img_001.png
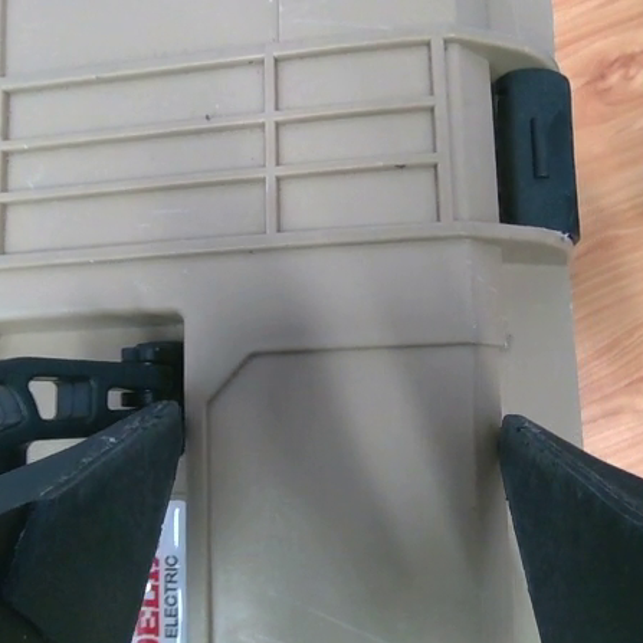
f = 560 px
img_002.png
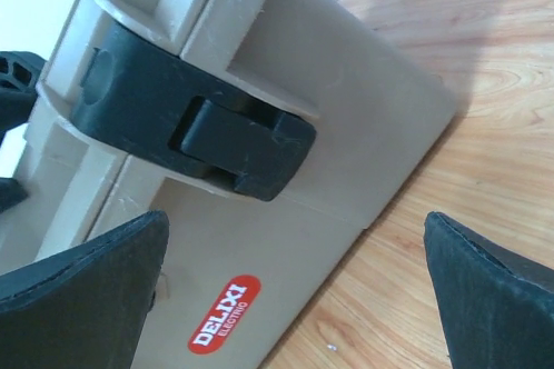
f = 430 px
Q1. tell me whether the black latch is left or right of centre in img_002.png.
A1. left

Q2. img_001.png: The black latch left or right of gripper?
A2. right

